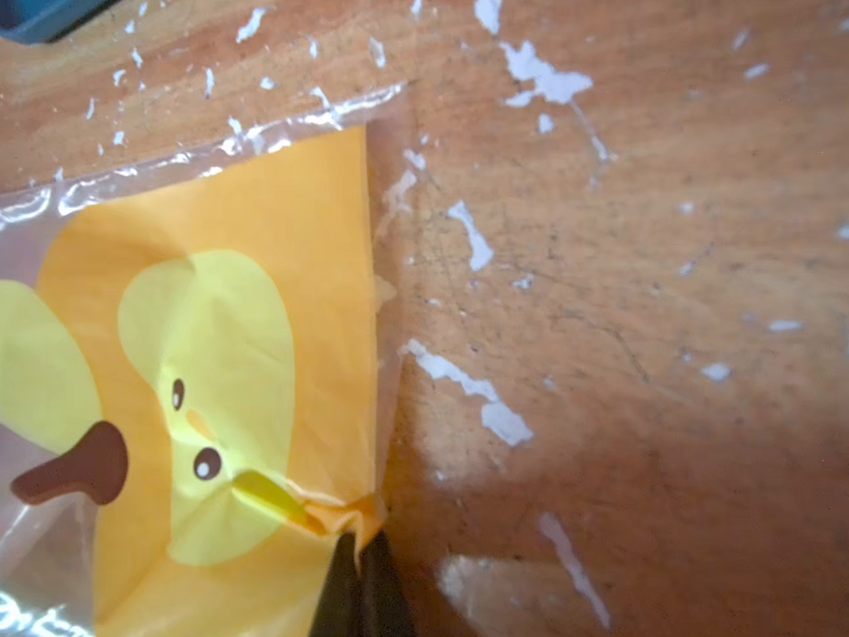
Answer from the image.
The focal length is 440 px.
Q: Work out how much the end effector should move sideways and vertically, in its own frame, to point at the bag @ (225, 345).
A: Move the gripper 3.6 cm left and 3.0 cm up.
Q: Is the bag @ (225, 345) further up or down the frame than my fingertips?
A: In the frame, the bag @ (225, 345) appears further up.
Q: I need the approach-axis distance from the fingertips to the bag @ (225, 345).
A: 3.3 cm in the pointing direction.
